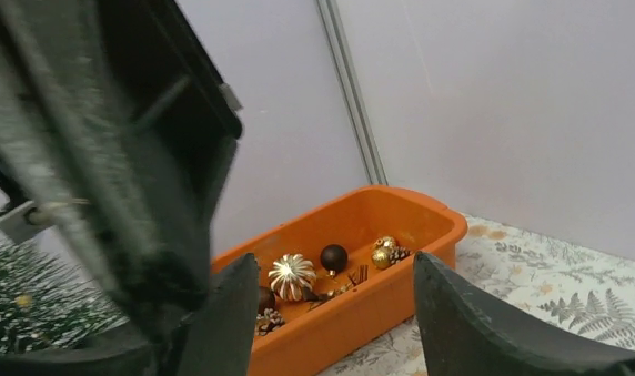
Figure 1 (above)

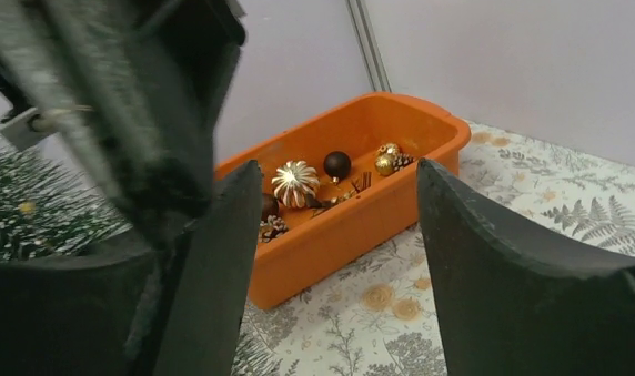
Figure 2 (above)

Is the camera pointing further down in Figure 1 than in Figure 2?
no
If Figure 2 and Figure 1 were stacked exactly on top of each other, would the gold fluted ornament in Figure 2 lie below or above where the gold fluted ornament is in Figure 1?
above
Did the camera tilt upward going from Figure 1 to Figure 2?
no
